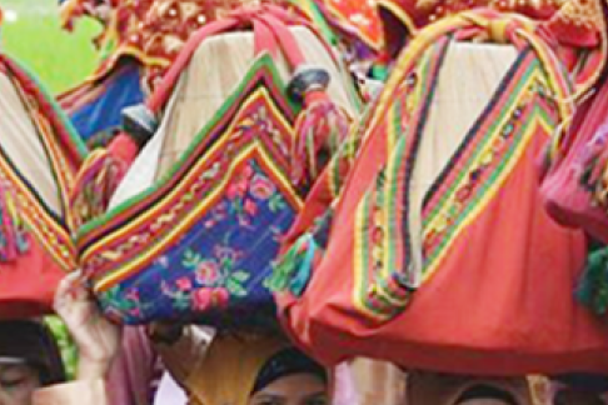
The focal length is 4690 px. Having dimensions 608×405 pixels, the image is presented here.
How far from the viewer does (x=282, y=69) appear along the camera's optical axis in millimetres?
8066

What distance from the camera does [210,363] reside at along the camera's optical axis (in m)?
7.99

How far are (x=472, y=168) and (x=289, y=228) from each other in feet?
2.53

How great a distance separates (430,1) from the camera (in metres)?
9.32

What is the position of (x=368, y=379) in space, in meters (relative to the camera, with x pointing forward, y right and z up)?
(10.01, 0.14, -0.38)

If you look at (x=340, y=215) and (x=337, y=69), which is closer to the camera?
(x=340, y=215)

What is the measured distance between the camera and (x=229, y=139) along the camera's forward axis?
25.7 ft

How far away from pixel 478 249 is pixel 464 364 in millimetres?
171

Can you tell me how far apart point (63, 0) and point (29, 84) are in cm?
844

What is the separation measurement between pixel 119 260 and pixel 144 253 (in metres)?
0.04

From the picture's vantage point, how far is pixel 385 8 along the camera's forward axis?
31.2ft

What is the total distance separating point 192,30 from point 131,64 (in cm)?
69

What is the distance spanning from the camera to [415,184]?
6.96 meters

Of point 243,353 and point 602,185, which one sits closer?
point 602,185

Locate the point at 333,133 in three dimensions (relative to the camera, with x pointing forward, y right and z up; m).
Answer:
(7.64, 0.05, 0.11)

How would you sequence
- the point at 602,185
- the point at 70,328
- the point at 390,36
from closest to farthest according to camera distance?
the point at 602,185
the point at 70,328
the point at 390,36

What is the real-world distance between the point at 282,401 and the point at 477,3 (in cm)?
148

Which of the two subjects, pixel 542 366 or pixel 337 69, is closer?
pixel 542 366

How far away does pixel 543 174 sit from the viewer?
693 centimetres

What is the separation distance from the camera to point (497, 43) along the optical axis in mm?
7289

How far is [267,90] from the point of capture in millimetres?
7912

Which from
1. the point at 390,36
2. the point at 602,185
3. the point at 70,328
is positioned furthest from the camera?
the point at 390,36

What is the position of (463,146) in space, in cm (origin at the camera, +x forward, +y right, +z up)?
(703, 24, 8)
